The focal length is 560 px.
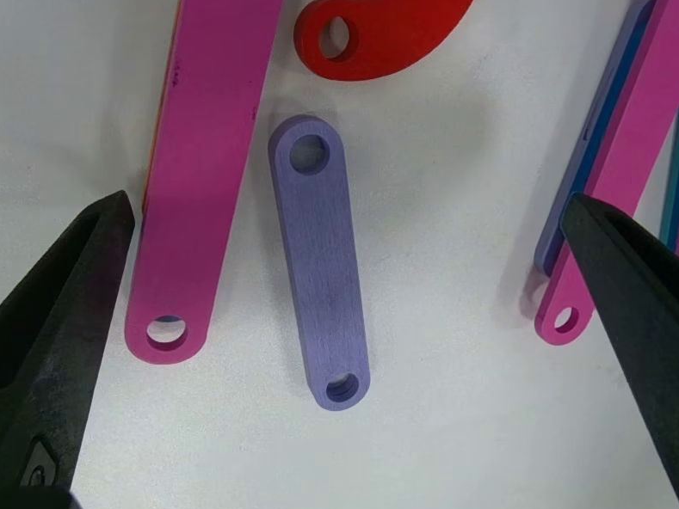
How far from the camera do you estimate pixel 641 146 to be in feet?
0.539

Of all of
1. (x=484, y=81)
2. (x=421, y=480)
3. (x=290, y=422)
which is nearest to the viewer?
(x=484, y=81)

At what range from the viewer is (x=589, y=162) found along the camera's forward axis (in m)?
0.167

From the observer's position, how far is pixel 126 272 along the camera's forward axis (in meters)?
0.134

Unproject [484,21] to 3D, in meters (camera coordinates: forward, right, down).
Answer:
(0.144, 0.037, -0.060)

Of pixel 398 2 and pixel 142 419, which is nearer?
pixel 398 2

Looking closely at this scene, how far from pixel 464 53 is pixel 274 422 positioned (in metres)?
0.118

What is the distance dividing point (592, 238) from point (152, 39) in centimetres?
10.1

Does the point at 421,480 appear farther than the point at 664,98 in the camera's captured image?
Yes

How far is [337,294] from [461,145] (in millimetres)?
54

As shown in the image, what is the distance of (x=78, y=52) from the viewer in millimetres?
112

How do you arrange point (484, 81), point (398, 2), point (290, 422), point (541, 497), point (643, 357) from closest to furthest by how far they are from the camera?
point (643, 357), point (398, 2), point (484, 81), point (290, 422), point (541, 497)

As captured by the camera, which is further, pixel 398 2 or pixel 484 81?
pixel 484 81

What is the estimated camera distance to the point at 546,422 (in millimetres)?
216

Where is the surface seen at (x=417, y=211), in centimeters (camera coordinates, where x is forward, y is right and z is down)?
(15.9, 2.2, -1.2)

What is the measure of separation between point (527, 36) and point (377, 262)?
0.074 metres

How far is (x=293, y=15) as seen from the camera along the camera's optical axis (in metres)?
0.126

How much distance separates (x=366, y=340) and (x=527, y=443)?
9.1cm

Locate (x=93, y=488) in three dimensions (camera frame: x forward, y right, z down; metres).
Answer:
(0.154, -0.069, 0.066)

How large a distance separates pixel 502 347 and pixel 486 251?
3.9 centimetres

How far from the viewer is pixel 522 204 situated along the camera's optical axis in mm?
171

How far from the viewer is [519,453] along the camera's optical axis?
0.217m

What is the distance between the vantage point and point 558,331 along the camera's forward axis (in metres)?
0.185
